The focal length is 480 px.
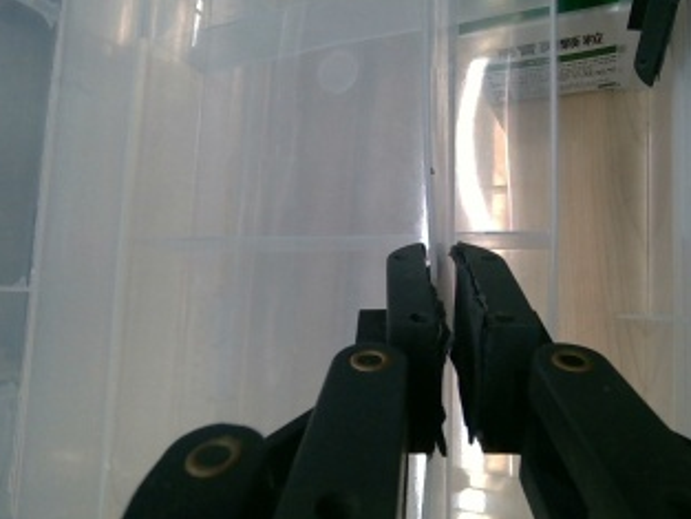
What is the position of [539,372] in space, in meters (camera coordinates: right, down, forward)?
(0.029, 0.017, 0.068)

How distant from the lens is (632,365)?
0.230 metres

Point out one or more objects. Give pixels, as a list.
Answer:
- box (436, 160)

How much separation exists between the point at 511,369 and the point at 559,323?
0.193 meters

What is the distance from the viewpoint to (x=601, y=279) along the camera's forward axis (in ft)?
0.790

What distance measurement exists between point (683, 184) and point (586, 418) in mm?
129

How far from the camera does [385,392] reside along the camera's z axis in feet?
0.220

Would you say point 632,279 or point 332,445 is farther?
point 632,279

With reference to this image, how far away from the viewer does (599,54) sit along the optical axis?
20.8 cm

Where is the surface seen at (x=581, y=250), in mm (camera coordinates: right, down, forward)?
(128, -5, 247)

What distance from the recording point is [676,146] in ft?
0.499

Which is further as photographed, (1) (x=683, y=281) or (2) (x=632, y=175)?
(2) (x=632, y=175)

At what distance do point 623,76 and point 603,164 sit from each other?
45 mm

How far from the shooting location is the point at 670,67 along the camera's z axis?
0.513 feet

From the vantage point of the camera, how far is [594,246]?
0.244m

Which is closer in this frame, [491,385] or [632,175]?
[491,385]

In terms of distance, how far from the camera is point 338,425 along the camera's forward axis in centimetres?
6.2

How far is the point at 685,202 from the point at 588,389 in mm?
121
